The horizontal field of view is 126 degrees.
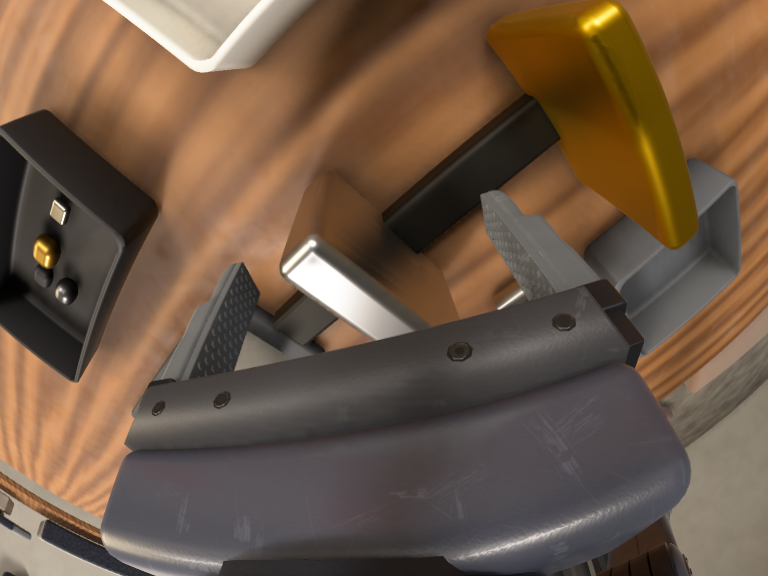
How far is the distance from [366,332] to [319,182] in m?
0.08

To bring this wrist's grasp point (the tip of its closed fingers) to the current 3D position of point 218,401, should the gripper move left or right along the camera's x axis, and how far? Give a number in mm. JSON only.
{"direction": "left", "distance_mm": 26}

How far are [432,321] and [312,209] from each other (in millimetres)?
74

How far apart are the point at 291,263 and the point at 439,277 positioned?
0.12 metres

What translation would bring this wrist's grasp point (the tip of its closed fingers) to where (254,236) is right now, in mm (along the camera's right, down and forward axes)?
(-74, -15, 61)

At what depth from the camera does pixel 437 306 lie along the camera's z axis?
0.590 ft

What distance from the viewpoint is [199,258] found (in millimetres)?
221

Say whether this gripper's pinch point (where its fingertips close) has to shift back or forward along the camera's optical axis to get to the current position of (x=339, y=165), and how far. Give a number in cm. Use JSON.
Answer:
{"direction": "forward", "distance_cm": 3.9}

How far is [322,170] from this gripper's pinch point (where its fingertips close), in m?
0.07

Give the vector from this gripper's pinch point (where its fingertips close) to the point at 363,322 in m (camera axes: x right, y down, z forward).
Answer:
(0.001, 0.033, -0.008)

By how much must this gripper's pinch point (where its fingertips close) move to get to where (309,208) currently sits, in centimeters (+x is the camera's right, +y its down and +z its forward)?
(-2.3, -1.6, -0.4)

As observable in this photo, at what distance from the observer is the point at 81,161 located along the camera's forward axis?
14.8 centimetres

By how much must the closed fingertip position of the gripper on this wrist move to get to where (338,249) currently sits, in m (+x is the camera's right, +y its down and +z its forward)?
(-0.007, 0.005, -0.025)

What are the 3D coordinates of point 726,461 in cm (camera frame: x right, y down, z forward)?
(486.1, 246.3, 280.6)

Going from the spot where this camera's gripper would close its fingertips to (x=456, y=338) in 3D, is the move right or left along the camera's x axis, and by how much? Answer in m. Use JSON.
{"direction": "right", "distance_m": 0.024}

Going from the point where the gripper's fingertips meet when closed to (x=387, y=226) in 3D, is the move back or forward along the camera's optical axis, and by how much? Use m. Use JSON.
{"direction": "forward", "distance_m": 0.046}

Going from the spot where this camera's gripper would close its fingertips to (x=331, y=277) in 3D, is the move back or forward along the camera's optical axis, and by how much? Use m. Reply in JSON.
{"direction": "back", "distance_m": 0.023}

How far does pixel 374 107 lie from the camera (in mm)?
175

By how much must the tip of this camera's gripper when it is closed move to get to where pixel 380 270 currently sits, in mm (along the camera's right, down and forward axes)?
(8, 11, -6)

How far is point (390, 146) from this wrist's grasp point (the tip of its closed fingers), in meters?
0.07
